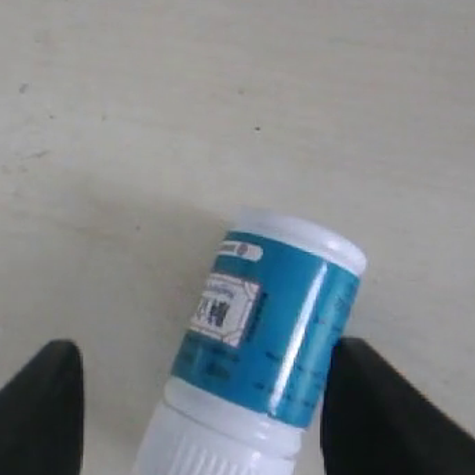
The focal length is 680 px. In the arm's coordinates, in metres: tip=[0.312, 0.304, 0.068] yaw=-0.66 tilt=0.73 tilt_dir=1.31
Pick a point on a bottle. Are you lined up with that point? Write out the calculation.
Bottle: pixel (270, 334)
Going straight down, the gripper lands at: (247, 391)
Gap right in the image ≈ 0.006 m
Gap up in the image ≈ 0.012 m
Image right, in the arm's axes = (cos(yaw), sin(yaw)) = (cos(-0.66), sin(-0.66)) = (0.790, -0.613)
Image up, in the arm's axes = (-sin(yaw), cos(yaw)) = (0.613, 0.790)
Move = gap right × image right + gap up × image up = 0.006 × (0.790, -0.613) + 0.012 × (0.613, 0.790) = (0.012, 0.006) m
Target = tip + move = (0.312, 0.304) + (0.012, 0.006) = (0.324, 0.310) m
Length of the move = √(0.012² + 0.006²) = 0.013 m
Lined up (within 0.02 m)? 0.013 < 0.02, so yes
